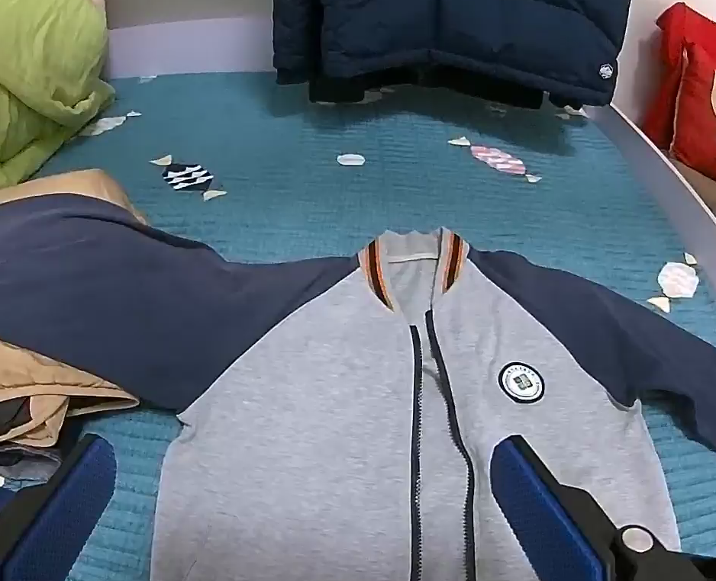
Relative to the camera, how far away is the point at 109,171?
0.679m

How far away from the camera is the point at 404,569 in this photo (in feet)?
1.019

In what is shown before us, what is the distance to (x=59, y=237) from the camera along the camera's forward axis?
0.354m

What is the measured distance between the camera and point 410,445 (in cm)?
39.1

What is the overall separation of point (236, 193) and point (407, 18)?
38.0 centimetres

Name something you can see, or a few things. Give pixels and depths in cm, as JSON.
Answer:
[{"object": "jacket", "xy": [319, 465], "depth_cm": 36.8}, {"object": "bed", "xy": [304, 174], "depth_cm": 68.8}]

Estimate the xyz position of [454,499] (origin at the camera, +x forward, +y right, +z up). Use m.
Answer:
(0.361, 0.085, -0.174)

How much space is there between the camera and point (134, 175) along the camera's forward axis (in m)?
0.671

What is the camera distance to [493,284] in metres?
0.539

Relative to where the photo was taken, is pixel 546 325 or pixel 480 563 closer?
pixel 480 563

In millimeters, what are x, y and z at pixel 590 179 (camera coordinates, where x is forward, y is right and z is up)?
(748, 418, 198)

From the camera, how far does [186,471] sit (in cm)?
34.7

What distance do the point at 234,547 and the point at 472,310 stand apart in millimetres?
341

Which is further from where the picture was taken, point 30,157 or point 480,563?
point 30,157

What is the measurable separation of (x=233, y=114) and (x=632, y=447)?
825 mm

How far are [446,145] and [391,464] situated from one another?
1.927 ft

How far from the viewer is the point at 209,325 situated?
0.434 metres

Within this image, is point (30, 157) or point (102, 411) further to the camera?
point (30, 157)
